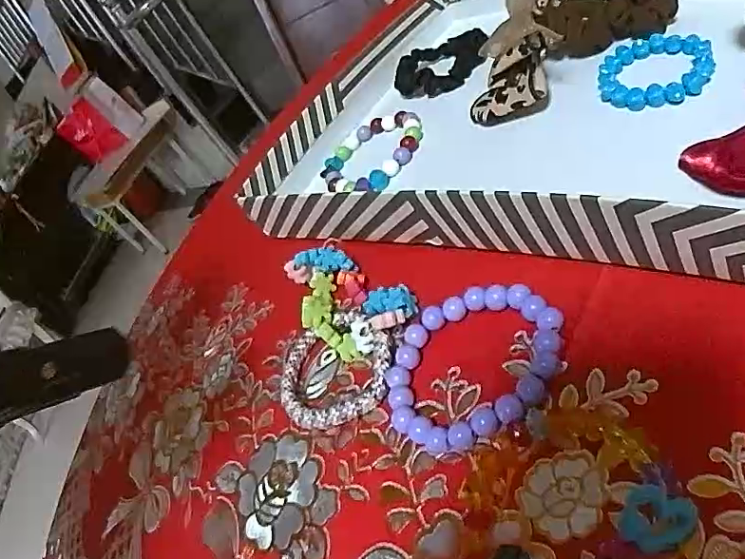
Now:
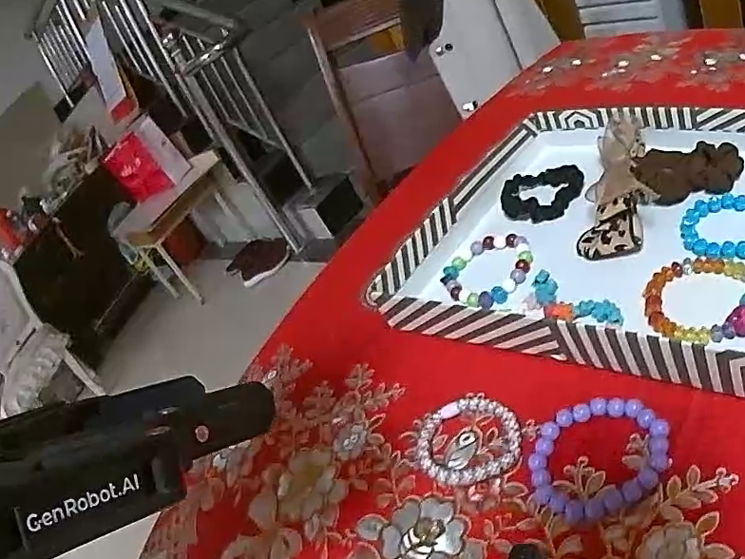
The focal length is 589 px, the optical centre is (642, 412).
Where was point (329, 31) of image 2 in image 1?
out of view
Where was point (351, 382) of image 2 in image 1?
[226, 306]
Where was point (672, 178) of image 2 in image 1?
[588, 25]
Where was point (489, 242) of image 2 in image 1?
[377, 125]
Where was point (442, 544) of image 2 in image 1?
[294, 493]
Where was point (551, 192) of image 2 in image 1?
[450, 61]
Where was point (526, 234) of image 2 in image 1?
[418, 109]
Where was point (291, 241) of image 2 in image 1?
hidden
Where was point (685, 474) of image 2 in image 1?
[584, 382]
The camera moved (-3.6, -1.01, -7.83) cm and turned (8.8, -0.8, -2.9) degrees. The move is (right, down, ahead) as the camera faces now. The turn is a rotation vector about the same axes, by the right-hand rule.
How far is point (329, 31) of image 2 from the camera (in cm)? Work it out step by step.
Same point in image 1: out of view, so can't triangulate
Depth by eye ≈ 83.9 cm
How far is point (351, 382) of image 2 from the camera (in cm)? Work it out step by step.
Same point in image 1: (226, 306)
Lens distortion: too large to triangulate
Depth by eye ≈ 35.5 cm
